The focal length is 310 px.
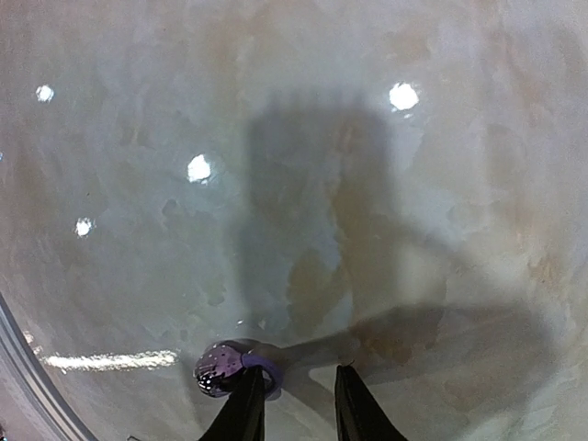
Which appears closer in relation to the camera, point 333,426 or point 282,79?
point 282,79

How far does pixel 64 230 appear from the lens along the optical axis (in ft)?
0.34

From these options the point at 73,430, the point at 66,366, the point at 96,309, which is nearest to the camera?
the point at 96,309

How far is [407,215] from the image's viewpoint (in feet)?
0.25

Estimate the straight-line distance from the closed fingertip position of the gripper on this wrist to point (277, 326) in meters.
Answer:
0.02

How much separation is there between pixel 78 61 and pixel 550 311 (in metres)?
0.18

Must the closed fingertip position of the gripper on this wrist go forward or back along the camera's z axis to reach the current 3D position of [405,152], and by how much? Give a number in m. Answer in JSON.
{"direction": "back", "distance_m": 0.020}

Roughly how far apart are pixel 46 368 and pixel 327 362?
0.19m

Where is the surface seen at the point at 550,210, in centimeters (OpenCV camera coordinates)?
(7.1, -0.2, 6.8)

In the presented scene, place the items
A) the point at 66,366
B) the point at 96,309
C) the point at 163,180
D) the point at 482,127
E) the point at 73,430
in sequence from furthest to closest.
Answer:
the point at 73,430, the point at 66,366, the point at 96,309, the point at 163,180, the point at 482,127

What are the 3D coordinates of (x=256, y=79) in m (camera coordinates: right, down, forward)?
(-0.010, -0.036, 0.076)

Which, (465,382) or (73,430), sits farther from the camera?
(73,430)

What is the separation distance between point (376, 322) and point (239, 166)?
0.06m

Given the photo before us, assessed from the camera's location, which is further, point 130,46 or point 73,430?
point 73,430

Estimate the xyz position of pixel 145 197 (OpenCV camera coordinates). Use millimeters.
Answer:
(-48, -7, 92)

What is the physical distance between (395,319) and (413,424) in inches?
2.01

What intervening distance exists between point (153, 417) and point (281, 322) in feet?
0.33

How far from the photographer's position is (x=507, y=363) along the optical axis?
81 millimetres

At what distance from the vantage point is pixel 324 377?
9.6 centimetres

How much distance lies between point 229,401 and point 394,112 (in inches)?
3.32

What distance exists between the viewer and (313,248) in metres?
0.09

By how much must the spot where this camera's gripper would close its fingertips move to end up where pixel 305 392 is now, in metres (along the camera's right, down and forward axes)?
(0.002, 0.008, 0.006)

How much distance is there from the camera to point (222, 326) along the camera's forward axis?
3.87 inches

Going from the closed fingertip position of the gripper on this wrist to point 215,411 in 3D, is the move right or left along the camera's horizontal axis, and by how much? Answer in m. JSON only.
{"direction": "left", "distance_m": 0.035}

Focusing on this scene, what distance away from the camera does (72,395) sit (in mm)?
145

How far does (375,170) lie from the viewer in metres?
0.08

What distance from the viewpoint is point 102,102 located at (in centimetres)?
8.7
